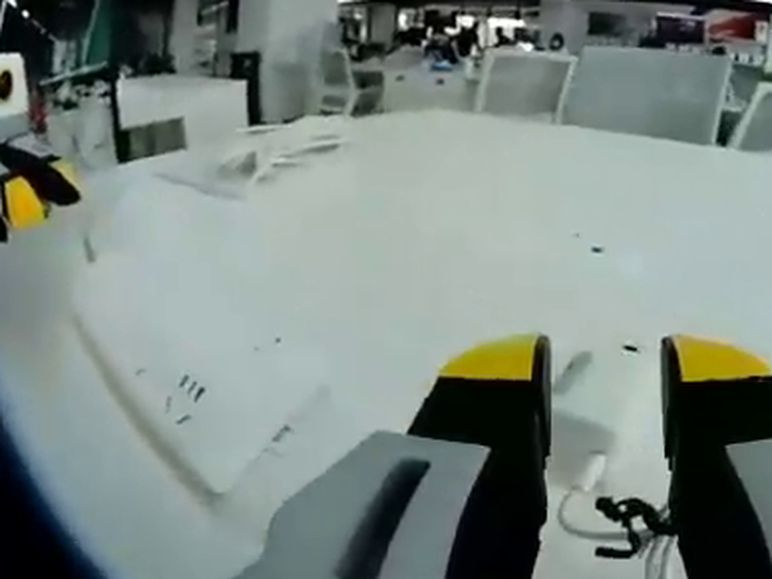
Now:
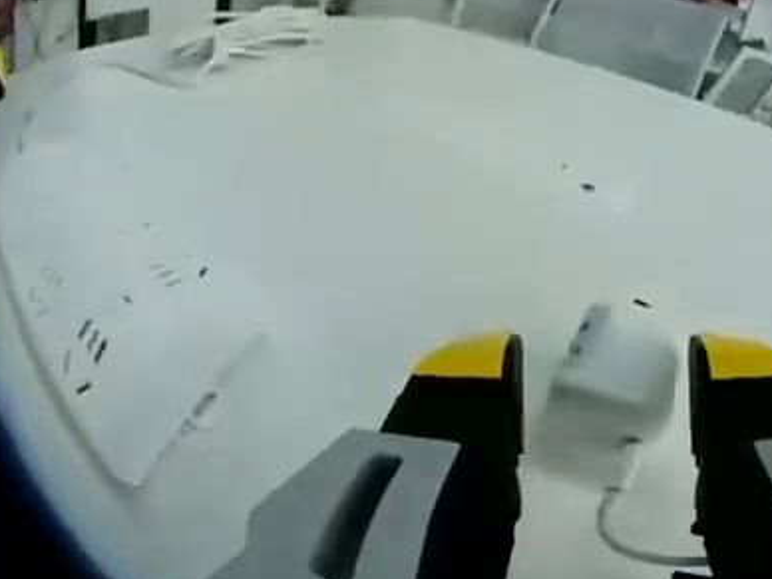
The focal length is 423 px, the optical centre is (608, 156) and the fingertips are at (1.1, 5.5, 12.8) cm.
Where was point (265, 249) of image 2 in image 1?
[326, 324]
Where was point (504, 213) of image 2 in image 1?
[523, 282]
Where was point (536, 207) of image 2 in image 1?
[551, 273]
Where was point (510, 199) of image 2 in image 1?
[528, 269]
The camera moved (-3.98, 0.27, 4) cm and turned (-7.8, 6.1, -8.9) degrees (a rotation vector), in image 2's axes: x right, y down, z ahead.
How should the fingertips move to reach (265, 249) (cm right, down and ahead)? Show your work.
In image 1: (326, 324)
Lens distortion: too large to triangulate
Depth ~ 14.4 cm
Right of the camera ~ -15.8 cm
Down from the camera ~ 4.3 cm
From the fingertips = (right, down, depth) - fingertips = (-15.8, 4.3, 14.4) - (1.1, 5.5, 12.8) = (-16.9, -1.2, 1.6) cm
Between the fingers? no
